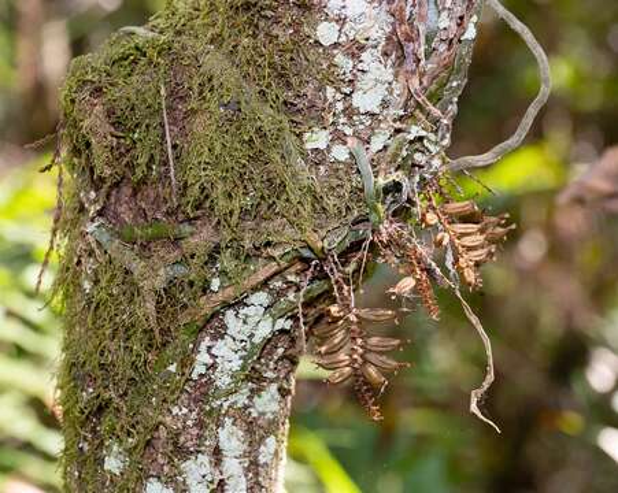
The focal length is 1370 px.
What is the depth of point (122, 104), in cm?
30.8
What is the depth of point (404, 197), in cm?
30.7
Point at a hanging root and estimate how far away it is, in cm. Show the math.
Position in the image: (55, 215)
Opposite edges: (37, 293), (58, 137)
Size in the image = √((58 − 37)² + (293 − 137)²) = 157 px
Physical size ≈ 3.8 cm
Distance from the camera = focal length × physical size / size in the image = 1370 × 3.8 / 157 = 33.2 cm
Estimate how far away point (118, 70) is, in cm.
31.4
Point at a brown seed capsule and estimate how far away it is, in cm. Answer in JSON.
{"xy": [376, 314], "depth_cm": 30.9}
